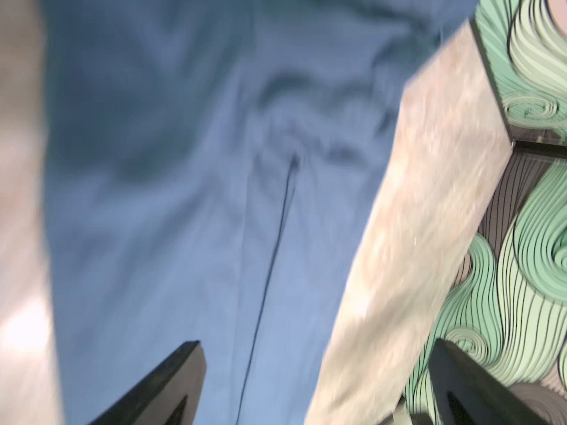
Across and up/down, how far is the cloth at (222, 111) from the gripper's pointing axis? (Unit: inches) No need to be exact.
2 inches to the left / 3 inches up.

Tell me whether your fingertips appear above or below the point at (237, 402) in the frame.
Above.

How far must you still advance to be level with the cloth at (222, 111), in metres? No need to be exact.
0.08 metres.

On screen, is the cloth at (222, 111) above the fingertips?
Yes.

